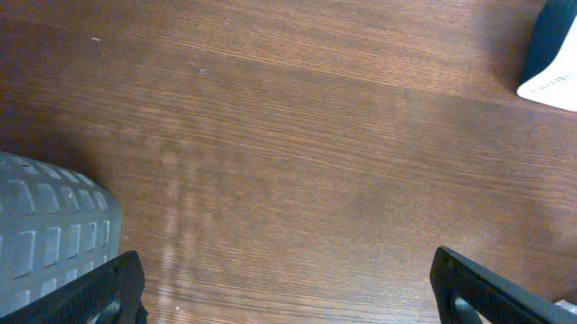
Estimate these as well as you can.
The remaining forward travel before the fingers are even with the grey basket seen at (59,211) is ten centimetres.
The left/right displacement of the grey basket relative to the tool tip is sixteen centimetres to the left.
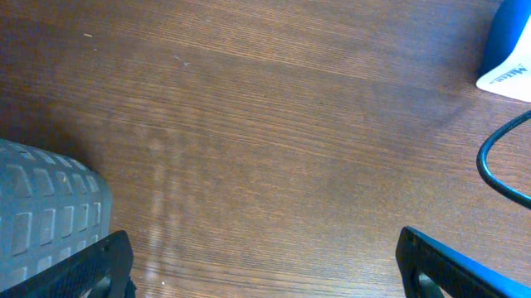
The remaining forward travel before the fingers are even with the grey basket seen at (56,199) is ten centimetres.
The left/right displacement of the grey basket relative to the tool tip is sixteen centimetres to the left.
